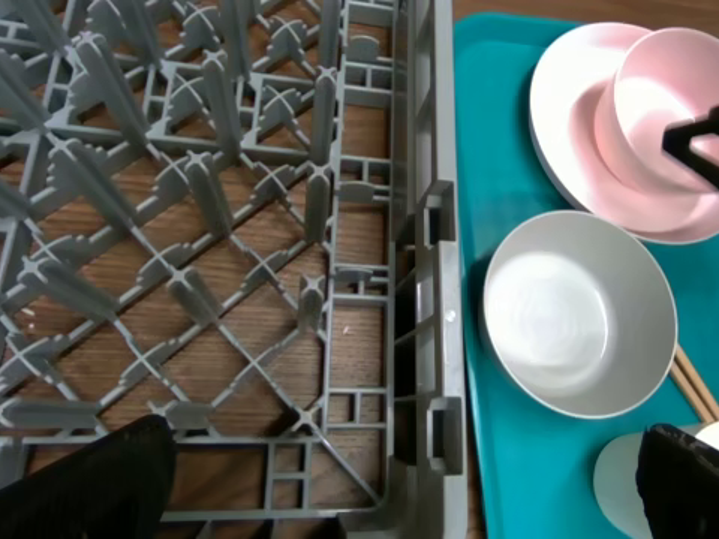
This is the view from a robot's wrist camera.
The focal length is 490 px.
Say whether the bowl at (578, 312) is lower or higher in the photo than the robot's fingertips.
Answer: The bowl at (578, 312) is higher in the photo.
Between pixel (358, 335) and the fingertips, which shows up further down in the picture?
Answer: The fingertips are further down in the picture.
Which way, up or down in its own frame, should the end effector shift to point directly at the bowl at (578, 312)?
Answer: The gripper should go down.
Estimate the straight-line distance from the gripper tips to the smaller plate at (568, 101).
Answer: Distance is 34.4 cm.
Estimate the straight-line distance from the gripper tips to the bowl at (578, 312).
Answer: Distance is 25.3 cm.
